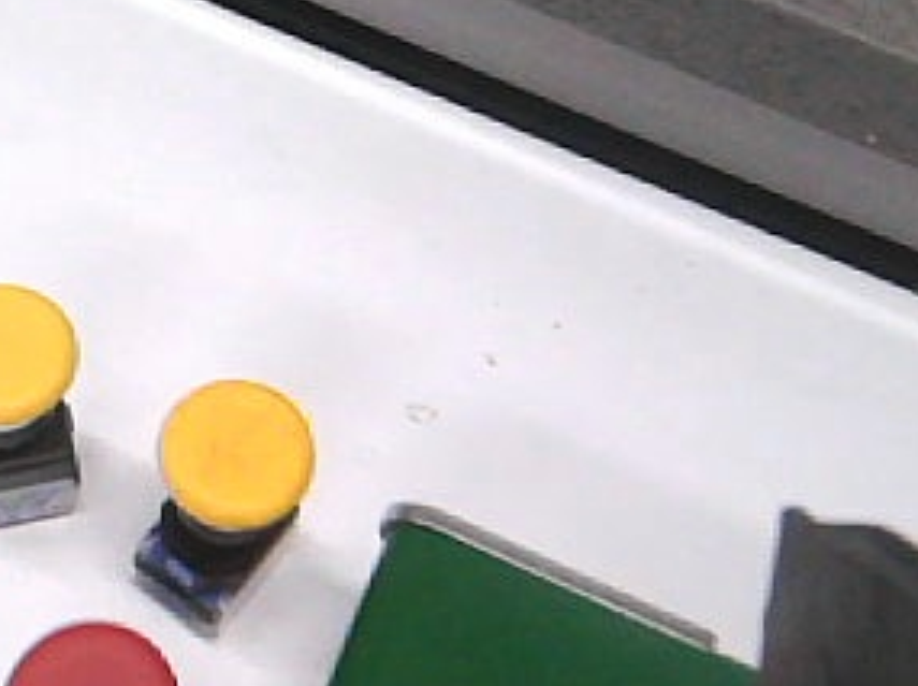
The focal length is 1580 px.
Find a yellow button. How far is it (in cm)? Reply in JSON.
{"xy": [236, 439], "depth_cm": 37.5}
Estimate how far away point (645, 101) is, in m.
0.52
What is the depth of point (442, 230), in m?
0.51
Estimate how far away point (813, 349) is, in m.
0.51
